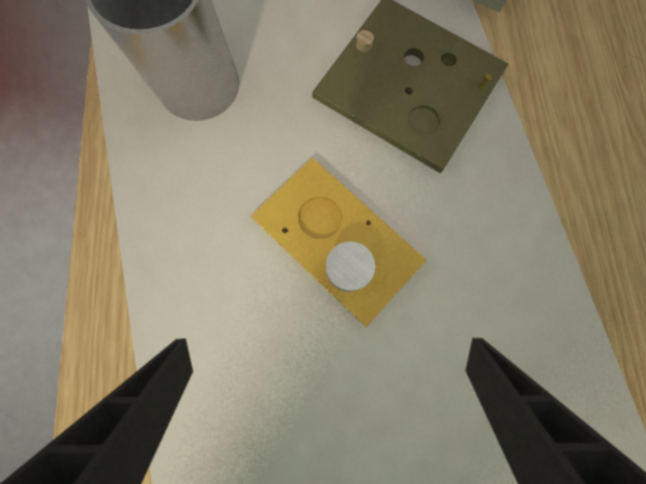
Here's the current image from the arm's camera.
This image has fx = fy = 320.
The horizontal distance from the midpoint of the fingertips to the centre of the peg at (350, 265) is 0.05 m.
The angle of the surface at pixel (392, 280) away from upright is 90°.
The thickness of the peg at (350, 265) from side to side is 0.04 m.
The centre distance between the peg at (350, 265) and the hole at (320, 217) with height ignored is 0.05 m.
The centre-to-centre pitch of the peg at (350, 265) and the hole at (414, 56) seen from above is 0.20 m.
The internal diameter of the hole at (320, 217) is 0.04 m.
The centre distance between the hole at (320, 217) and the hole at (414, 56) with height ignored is 0.17 m.
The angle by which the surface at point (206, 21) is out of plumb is 0°.
